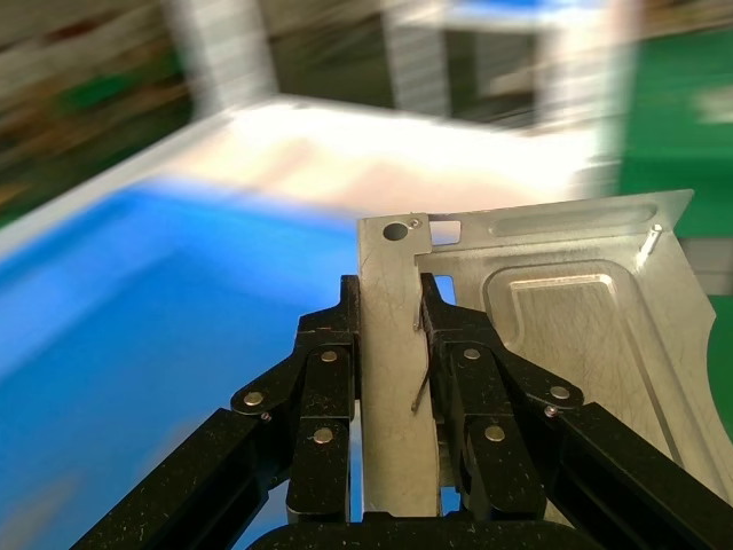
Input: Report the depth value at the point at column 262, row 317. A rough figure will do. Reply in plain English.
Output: The camera depth at the point at column 262, row 317 is 16 inches.
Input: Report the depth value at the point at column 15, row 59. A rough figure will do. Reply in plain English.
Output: The camera depth at the point at column 15, row 59 is 103 inches.
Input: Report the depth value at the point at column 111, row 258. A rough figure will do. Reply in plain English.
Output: The camera depth at the point at column 111, row 258 is 16 inches.
